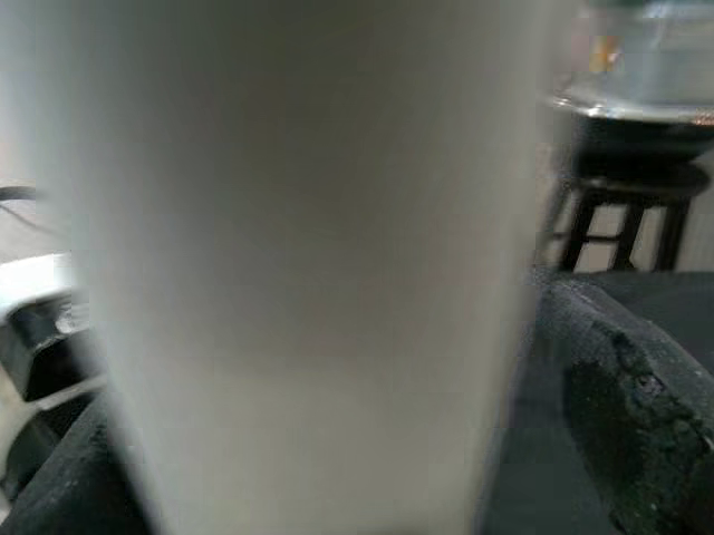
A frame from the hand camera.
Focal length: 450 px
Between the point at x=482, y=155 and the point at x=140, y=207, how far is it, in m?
0.033 m

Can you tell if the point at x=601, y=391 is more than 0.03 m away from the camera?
Yep

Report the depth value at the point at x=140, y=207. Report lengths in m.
0.044 m

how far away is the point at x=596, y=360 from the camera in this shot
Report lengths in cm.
6.8 cm

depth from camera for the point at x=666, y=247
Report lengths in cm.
85.4 cm

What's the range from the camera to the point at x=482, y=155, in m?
0.043 m

